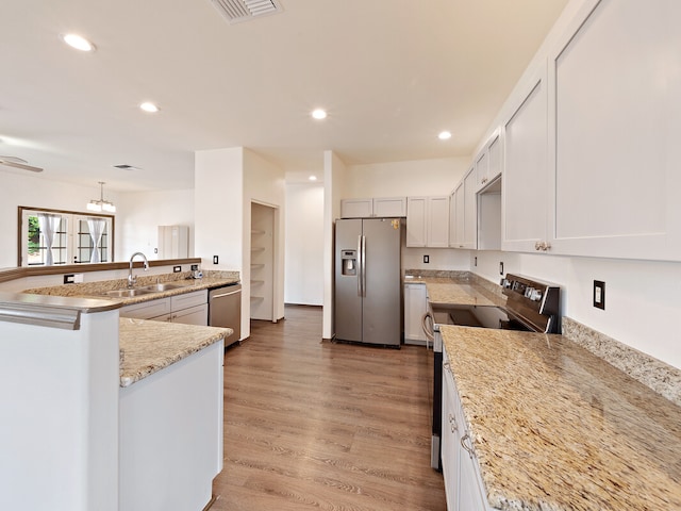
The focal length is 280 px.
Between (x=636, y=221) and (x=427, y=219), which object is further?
(x=427, y=219)

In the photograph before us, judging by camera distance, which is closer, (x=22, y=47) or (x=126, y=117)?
(x=22, y=47)

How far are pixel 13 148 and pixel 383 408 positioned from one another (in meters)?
5.99

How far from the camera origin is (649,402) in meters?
0.87

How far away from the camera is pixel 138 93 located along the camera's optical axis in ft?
8.11

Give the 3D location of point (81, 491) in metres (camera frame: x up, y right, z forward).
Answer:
(-0.75, -0.82, 0.89)

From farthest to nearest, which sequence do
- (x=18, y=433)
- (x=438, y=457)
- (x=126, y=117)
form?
(x=126, y=117) > (x=438, y=457) > (x=18, y=433)

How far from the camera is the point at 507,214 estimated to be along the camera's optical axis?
160 centimetres

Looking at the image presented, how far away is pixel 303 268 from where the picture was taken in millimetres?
6223

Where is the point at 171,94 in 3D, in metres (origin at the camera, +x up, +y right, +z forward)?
(1.42, -1.48, 2.48)

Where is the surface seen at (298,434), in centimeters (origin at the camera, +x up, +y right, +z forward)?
(-128, -30, 201)

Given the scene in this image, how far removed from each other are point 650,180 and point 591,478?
2.16 ft

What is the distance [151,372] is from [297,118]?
2.65 m

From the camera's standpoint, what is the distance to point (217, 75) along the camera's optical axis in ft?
7.18

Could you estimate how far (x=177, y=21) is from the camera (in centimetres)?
166

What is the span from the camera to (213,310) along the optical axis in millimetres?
3361

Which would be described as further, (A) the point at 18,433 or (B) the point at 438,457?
(B) the point at 438,457

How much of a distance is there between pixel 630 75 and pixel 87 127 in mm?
4572

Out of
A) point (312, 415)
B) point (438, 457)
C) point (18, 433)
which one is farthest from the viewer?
point (312, 415)

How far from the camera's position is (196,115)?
113 inches

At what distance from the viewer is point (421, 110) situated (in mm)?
2729

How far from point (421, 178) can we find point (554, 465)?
13.5 ft

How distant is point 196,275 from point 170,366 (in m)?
2.81
